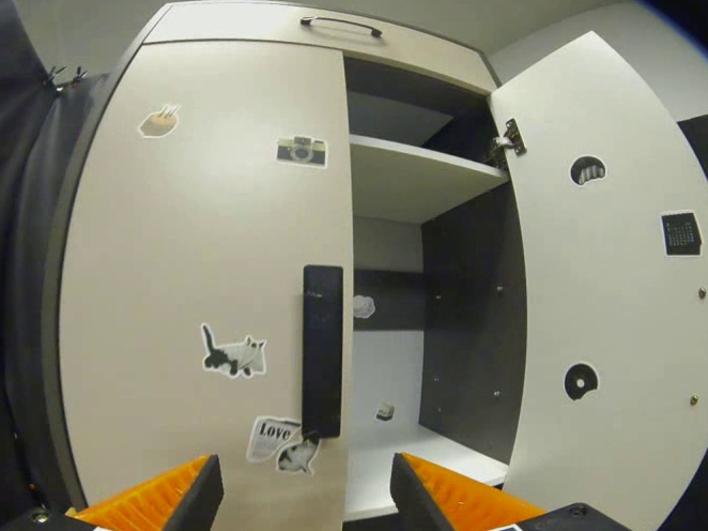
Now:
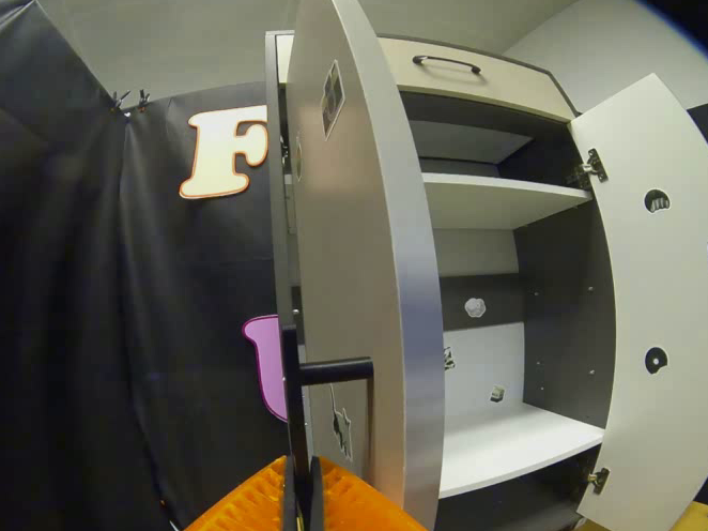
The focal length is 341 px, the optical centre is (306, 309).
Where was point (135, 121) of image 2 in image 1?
[64, 96]
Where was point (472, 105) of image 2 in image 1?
[369, 68]
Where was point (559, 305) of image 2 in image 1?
[464, 311]
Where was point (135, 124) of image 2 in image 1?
[63, 99]
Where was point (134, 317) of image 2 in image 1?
[13, 289]
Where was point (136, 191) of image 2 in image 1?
[42, 162]
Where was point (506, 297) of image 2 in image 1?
[404, 299]
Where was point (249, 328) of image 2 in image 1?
hidden
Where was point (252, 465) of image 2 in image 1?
hidden
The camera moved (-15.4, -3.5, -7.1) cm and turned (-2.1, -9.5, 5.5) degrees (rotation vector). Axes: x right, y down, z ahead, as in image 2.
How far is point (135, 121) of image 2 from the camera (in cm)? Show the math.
Same point in image 1: (64, 96)
Lens distortion: too large to triangulate
Depth ≈ 72.9 cm
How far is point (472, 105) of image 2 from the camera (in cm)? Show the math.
Same point in image 1: (369, 68)
Lens distortion: too large to triangulate
Depth ≈ 39.1 cm
